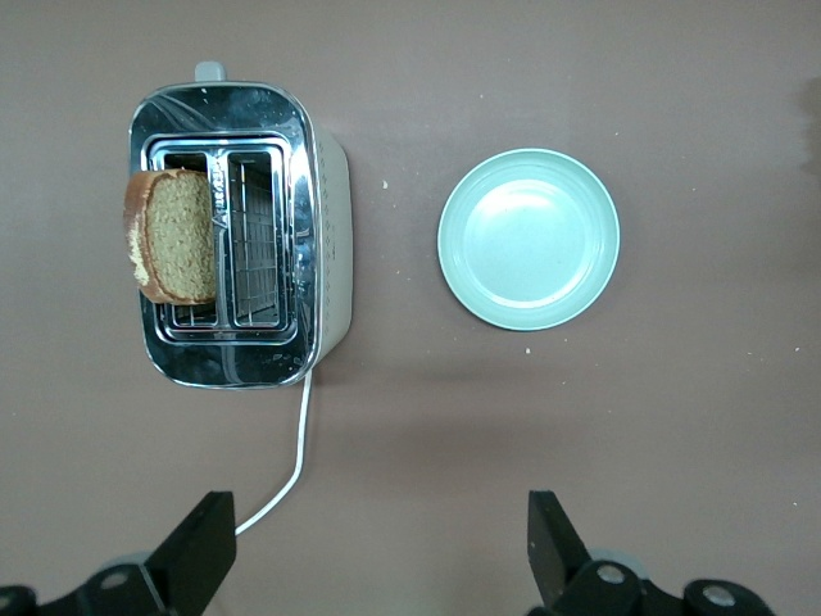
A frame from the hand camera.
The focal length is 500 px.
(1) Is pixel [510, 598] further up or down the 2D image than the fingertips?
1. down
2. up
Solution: 1
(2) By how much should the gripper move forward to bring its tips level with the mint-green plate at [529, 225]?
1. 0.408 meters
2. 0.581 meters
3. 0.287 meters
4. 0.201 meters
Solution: 1
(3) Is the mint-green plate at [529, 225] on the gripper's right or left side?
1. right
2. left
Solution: 1
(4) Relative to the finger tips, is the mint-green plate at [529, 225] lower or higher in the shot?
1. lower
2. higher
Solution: 2
